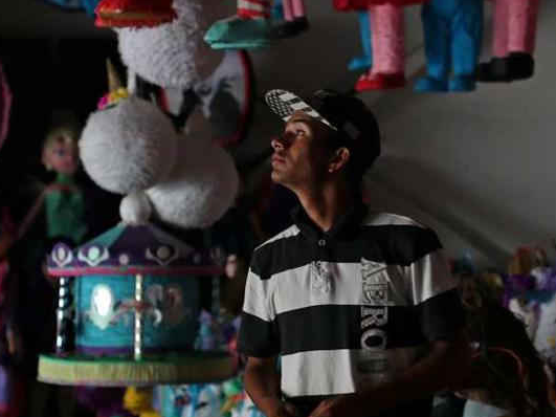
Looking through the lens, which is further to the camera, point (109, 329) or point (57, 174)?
point (57, 174)

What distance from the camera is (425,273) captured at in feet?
10.3

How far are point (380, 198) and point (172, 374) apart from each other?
3361 mm

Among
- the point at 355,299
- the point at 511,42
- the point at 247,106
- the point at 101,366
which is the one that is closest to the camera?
the point at 355,299

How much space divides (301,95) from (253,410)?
12.7ft

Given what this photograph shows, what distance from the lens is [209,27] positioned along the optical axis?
5951mm

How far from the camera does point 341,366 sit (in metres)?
3.14

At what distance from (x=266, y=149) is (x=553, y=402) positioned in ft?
13.5

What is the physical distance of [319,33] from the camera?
9137 mm

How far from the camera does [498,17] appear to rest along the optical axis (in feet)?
22.6

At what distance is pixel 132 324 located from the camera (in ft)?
19.1

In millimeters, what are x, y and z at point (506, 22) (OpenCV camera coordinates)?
(912, -743, 6835)

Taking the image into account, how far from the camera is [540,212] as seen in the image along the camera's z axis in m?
9.11

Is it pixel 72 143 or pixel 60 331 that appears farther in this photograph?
pixel 72 143

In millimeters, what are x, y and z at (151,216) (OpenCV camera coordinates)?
(-471, 28, 6498)

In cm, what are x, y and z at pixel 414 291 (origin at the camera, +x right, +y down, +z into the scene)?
(25, 15, 316)

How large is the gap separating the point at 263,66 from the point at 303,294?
594 cm

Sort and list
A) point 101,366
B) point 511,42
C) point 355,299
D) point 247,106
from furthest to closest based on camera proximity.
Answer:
point 247,106 > point 511,42 > point 101,366 > point 355,299

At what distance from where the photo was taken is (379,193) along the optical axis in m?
8.95

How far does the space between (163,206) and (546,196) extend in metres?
3.28

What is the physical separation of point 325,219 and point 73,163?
17.7 feet

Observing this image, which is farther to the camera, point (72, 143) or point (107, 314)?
point (72, 143)

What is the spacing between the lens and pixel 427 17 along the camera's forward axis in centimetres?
743
